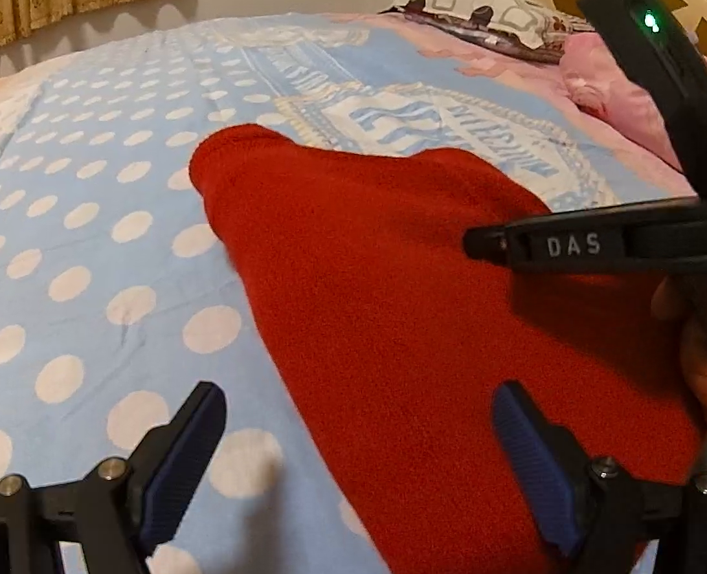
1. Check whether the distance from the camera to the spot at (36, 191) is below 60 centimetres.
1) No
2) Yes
2) Yes
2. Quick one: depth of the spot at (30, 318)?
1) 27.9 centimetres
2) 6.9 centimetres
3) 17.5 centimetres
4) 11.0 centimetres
3) 17.5 centimetres
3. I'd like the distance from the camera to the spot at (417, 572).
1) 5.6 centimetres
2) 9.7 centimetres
2) 9.7 centimetres
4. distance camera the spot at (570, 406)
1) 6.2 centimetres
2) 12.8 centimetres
2) 12.8 centimetres
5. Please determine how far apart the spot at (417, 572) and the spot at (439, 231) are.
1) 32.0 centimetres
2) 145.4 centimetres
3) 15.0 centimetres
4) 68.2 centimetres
3) 15.0 centimetres
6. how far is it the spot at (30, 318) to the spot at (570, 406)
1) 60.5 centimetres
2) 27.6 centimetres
2) 27.6 centimetres
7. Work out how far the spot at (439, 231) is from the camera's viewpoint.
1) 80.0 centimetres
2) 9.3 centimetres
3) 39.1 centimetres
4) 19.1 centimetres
4) 19.1 centimetres
